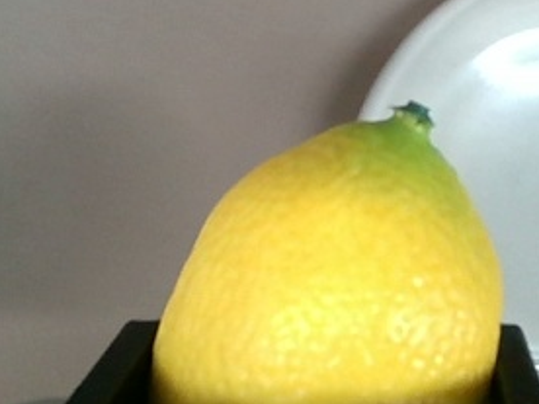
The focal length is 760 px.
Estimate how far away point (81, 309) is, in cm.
29.6
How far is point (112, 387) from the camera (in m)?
0.13
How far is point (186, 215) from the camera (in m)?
0.30
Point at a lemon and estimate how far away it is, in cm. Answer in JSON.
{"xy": [327, 342], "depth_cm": 12.4}
